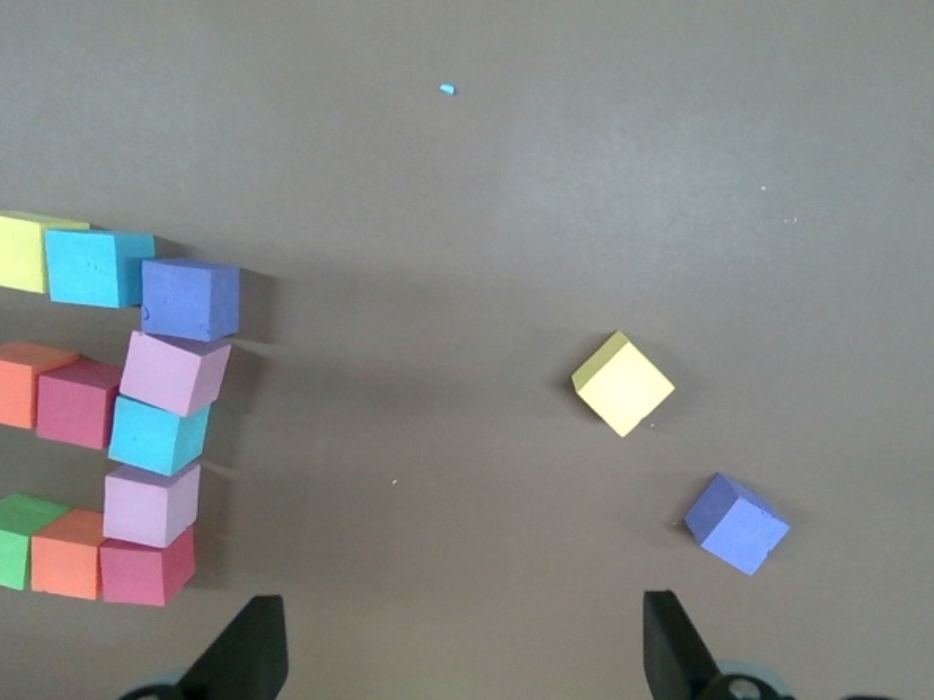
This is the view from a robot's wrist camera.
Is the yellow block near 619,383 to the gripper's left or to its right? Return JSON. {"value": "right"}
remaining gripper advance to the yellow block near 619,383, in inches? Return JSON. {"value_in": 14.1}
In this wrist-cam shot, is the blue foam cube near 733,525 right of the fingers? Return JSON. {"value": true}
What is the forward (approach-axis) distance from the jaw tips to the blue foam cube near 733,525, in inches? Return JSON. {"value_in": 14.6}
